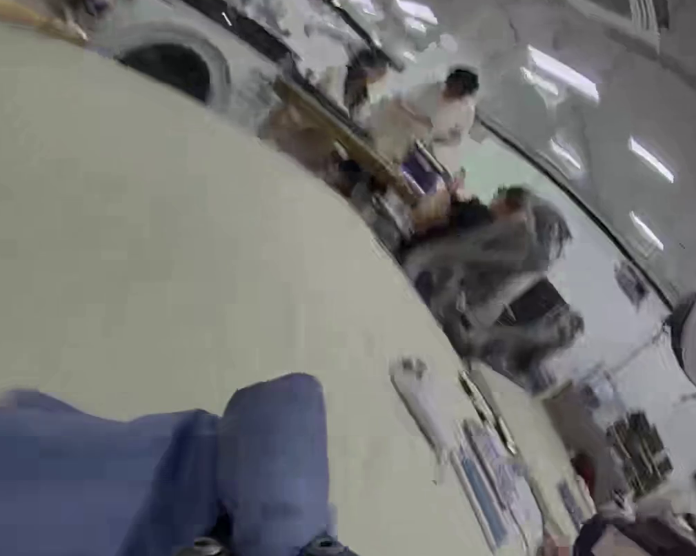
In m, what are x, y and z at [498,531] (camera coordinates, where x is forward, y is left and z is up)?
(0.443, -0.225, -0.328)

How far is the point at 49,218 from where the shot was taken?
0.229m

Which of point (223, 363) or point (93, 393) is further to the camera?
point (223, 363)

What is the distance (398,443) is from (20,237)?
0.391 metres

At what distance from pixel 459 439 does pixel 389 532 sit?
0.291m

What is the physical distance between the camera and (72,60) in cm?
53.5

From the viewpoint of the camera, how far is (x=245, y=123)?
1324 millimetres

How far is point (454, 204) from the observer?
162.6 centimetres

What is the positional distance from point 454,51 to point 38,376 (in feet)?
24.474

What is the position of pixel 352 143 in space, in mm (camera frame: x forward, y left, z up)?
(1523, -31, 532)

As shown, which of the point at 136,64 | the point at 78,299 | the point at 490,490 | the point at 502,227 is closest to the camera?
the point at 78,299

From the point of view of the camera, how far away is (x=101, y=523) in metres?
0.096

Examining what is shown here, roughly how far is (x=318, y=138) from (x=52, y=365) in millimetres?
2129

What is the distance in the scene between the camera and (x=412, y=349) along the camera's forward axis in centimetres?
65.1

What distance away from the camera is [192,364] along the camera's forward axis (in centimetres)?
24.3

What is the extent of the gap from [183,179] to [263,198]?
18.9 cm

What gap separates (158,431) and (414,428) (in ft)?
1.191

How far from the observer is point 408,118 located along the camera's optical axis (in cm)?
162.8

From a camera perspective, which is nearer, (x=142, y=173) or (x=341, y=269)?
(x=142, y=173)

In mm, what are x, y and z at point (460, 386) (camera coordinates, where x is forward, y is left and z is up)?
(740, -226, -202)

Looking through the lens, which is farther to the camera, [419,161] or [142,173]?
[419,161]

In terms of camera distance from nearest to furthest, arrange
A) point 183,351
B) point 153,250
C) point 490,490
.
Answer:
point 183,351, point 153,250, point 490,490

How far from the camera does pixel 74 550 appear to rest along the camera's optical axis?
0.083 metres
